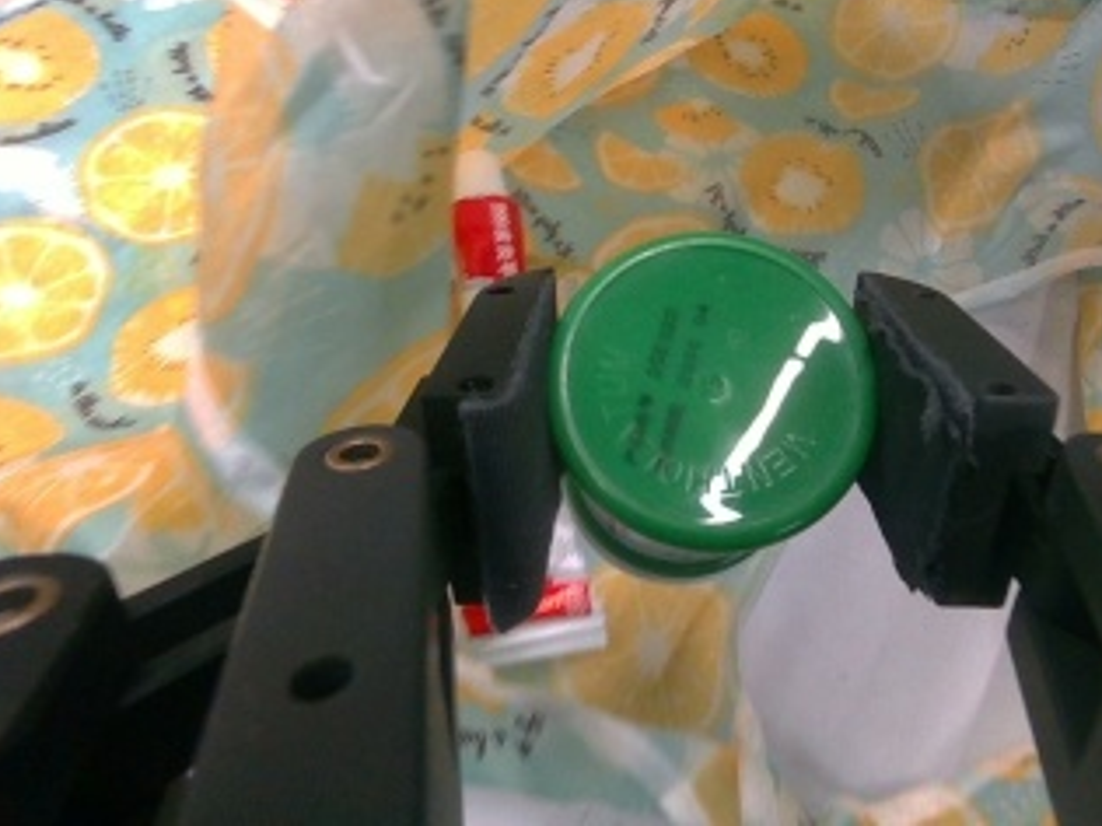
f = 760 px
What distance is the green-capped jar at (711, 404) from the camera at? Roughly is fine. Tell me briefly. About 4 in.
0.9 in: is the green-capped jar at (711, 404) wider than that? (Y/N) Y.
